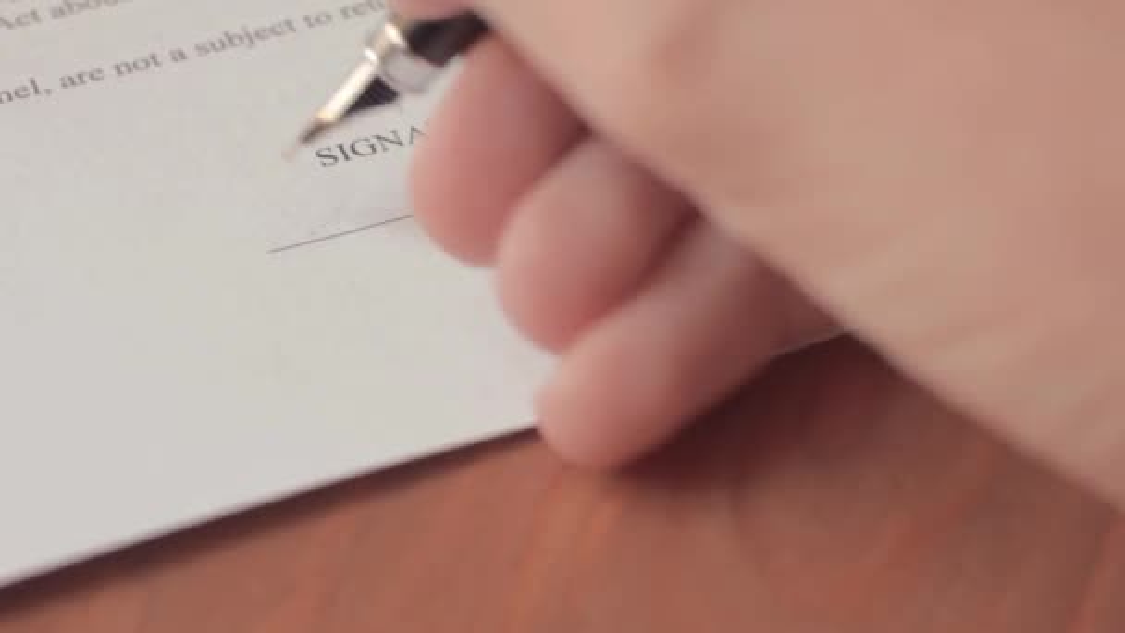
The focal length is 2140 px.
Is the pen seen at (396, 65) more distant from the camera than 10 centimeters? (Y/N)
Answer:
Y
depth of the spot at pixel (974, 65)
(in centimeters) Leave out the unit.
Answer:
21.8
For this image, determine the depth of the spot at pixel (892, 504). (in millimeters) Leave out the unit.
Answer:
268
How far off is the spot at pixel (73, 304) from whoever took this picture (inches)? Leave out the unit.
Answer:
11.5
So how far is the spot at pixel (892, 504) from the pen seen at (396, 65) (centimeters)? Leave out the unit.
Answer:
8.4
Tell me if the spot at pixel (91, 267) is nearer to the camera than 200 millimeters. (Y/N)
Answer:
N
